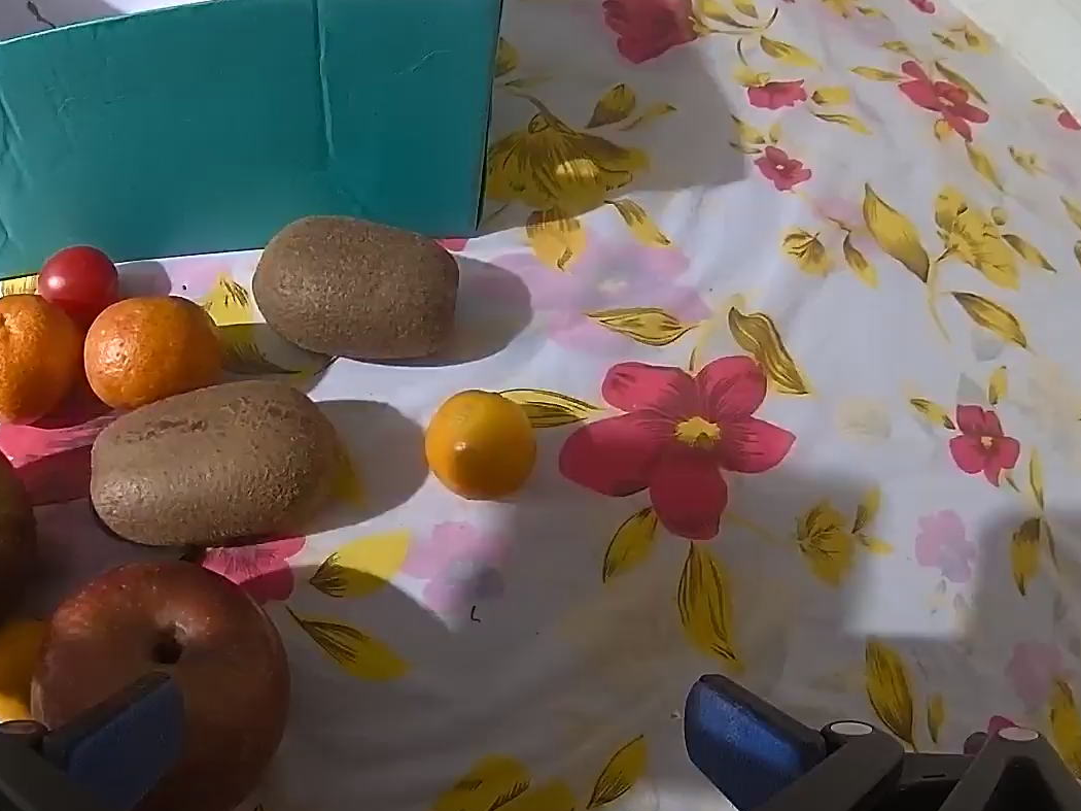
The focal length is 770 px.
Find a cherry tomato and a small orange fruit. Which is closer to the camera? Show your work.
Cherry tomato: pixel (80, 278), depth ≈ 24.1 cm
Small orange fruit: pixel (481, 437), depth ≈ 21.6 cm
Depths: 21.6 < 24.1
Closer to the camera: small orange fruit
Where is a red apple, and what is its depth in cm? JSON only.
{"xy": [177, 618], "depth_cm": 17.1}
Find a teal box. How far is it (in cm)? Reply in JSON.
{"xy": [201, 41], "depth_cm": 18.6}
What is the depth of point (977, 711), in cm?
20.8
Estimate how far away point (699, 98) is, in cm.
32.4
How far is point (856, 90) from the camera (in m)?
0.344
